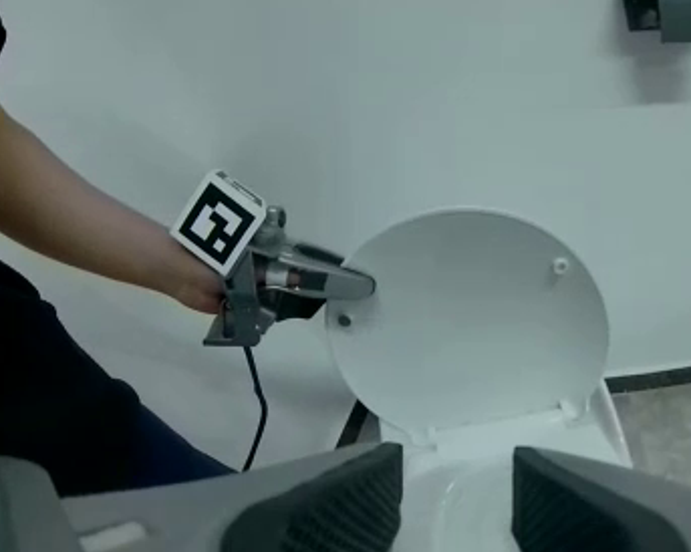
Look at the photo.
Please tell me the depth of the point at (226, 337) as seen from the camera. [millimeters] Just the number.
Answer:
320
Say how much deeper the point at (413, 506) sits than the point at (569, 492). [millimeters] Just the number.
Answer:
354
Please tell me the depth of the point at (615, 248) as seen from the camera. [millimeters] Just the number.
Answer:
504
